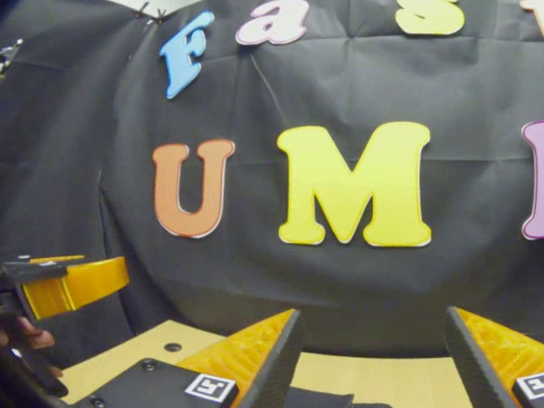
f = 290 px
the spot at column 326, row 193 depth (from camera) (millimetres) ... 643
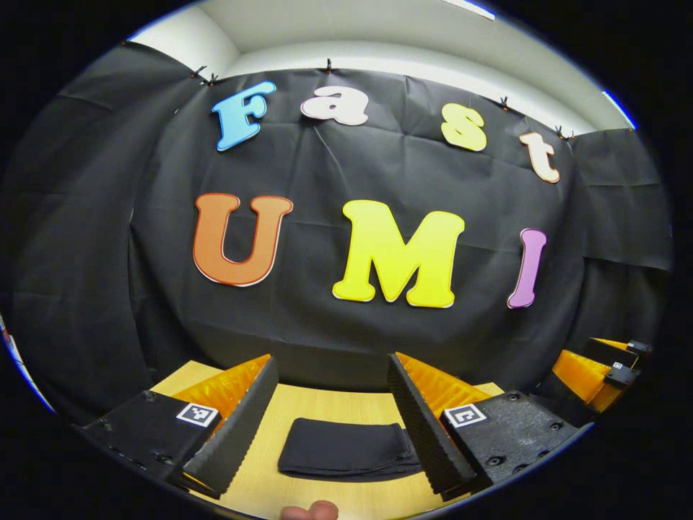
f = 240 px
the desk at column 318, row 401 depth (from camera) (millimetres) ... 527
